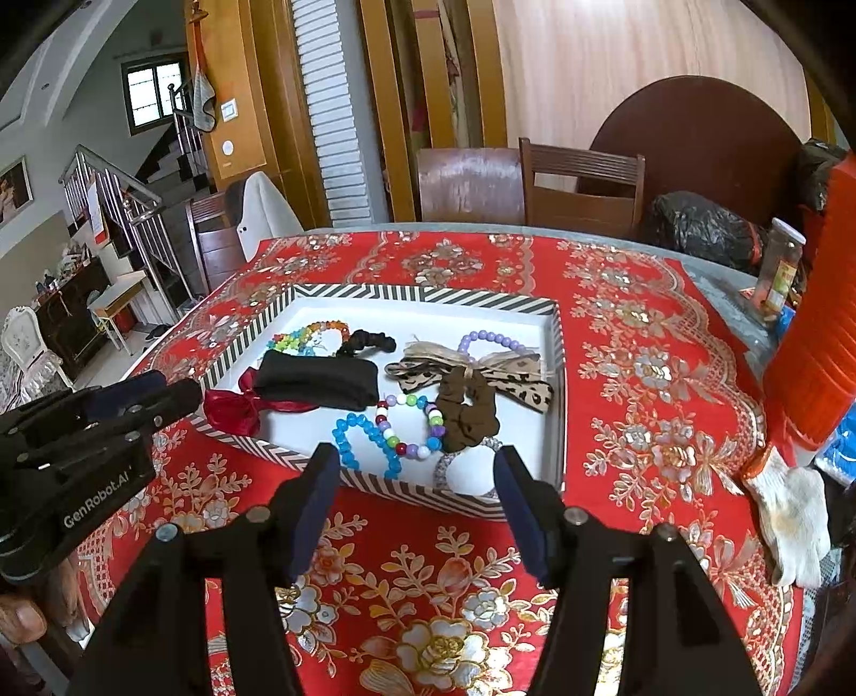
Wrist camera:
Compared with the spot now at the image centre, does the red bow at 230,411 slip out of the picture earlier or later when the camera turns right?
earlier
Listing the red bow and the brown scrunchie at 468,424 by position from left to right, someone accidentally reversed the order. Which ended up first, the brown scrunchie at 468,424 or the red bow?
the brown scrunchie
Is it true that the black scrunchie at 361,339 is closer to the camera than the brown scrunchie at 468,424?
no
